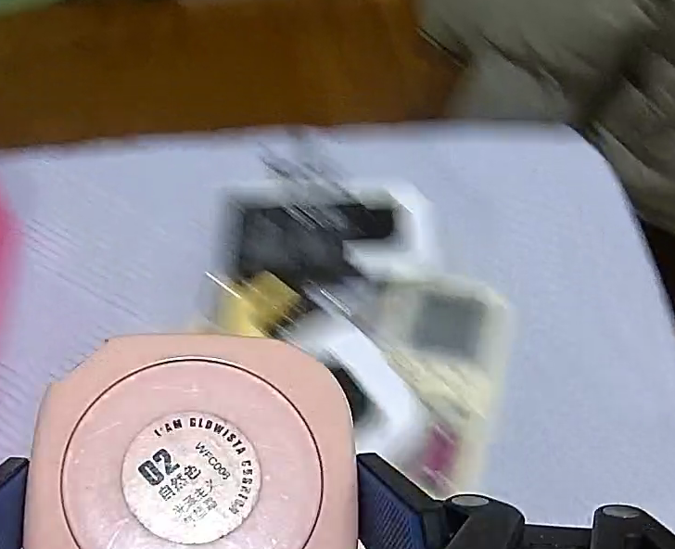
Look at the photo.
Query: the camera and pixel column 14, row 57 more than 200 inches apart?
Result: No.
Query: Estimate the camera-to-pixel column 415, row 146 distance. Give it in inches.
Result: 15.5 inches.
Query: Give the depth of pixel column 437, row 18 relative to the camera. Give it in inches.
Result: 39.5 inches.
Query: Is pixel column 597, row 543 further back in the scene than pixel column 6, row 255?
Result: No.
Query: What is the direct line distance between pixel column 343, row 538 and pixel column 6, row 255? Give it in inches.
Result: 11.8 inches.
